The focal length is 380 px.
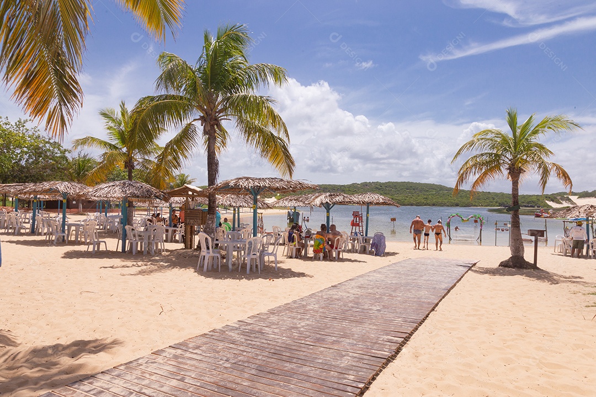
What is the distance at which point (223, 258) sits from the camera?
1074cm

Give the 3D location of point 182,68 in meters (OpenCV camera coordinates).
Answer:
(-3.25, -3.65, 10.53)

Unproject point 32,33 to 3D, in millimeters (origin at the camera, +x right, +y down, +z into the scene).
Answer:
(-2758, -1719, 3902)

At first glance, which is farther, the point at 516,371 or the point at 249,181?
the point at 249,181

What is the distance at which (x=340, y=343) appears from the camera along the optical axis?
4.14 m

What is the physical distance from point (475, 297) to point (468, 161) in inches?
209

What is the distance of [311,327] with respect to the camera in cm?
464

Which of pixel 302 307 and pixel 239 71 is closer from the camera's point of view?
pixel 302 307

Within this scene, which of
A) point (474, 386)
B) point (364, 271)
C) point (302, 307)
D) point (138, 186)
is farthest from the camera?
point (138, 186)

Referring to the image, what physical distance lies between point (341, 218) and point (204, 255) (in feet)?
190

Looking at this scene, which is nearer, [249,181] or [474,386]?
[474,386]

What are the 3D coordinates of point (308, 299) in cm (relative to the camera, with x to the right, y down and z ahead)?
(17, 166, 616)

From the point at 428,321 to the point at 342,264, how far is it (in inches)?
216

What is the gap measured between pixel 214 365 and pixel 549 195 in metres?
67.4

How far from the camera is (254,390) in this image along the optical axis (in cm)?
301

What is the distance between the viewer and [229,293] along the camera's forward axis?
6.62 m

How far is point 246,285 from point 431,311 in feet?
11.3

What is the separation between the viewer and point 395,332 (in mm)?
4570

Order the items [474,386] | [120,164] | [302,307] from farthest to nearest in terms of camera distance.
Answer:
1. [120,164]
2. [302,307]
3. [474,386]

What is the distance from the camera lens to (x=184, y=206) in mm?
17297

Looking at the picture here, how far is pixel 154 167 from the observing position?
1174 centimetres

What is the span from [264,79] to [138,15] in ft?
22.4

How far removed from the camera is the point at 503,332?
4.86 meters
